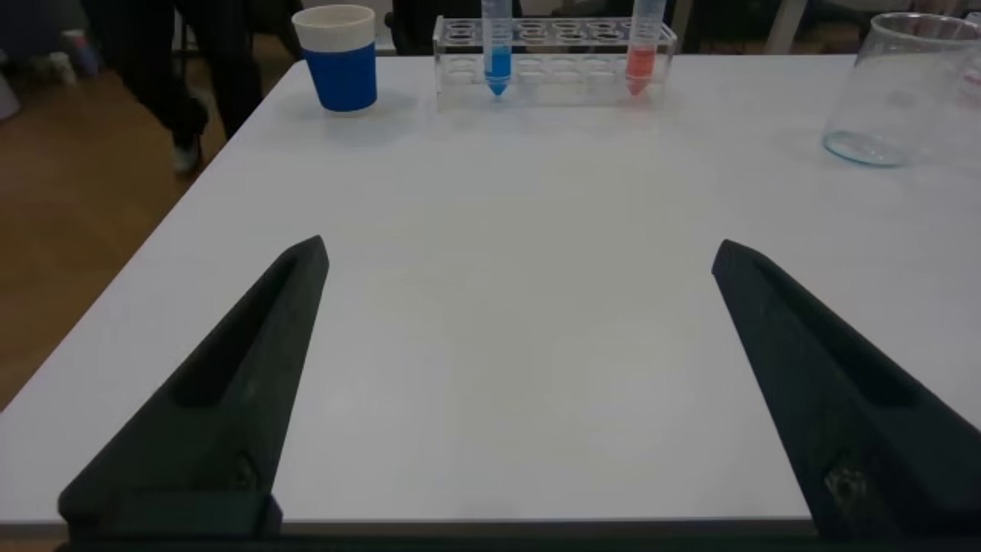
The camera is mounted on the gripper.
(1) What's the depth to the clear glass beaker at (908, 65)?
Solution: 14.7 inches.
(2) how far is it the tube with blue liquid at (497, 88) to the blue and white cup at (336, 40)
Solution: 6.5 inches.
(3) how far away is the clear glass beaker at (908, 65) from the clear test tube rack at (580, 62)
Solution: 12.7 inches.
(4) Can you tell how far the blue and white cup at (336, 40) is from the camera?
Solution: 17.7 inches.
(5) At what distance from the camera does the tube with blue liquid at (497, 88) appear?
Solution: 20.4 inches.
